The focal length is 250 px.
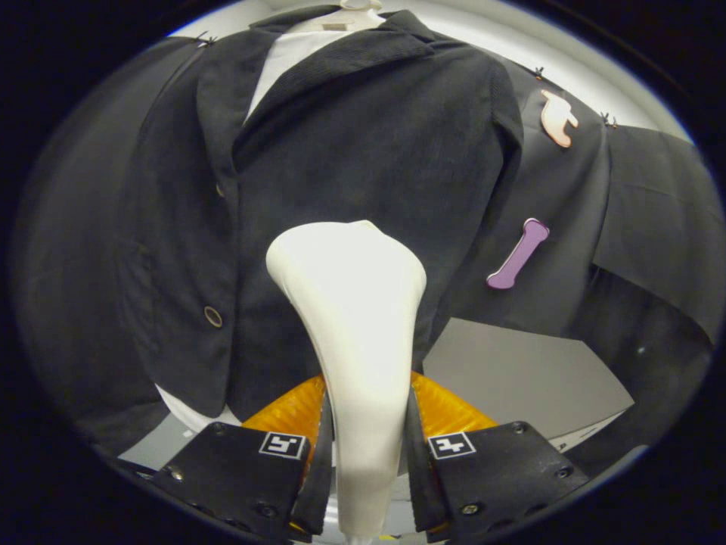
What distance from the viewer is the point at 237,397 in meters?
0.217

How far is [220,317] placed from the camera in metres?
0.176

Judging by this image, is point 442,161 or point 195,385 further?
point 195,385

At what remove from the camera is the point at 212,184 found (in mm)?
152

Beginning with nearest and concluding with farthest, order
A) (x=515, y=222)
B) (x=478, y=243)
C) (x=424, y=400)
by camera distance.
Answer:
1. (x=424, y=400)
2. (x=478, y=243)
3. (x=515, y=222)

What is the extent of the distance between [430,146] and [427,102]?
0.157ft

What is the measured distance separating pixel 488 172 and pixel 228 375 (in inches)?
11.71

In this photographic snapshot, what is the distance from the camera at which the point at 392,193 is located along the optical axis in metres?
0.161

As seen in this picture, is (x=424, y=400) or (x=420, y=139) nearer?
(x=424, y=400)

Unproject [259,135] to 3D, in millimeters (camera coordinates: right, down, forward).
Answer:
(-78, -117, 145)

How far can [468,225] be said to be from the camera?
0.168m

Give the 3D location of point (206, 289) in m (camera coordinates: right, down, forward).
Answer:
(-0.126, 0.014, 0.171)

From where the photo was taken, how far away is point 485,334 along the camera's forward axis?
395mm

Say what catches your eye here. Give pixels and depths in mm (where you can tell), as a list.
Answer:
- white garment steamer (355, 332): 116 mm
- white shirt (286, 52)
- round button (213, 316): 176 mm
- black cloth wall (646, 219)
- dark jacket (352, 151): 155 mm

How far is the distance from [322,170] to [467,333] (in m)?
0.366

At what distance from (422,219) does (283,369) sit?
18.4cm

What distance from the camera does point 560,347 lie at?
15.75 inches

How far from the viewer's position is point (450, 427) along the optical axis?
0.247 feet
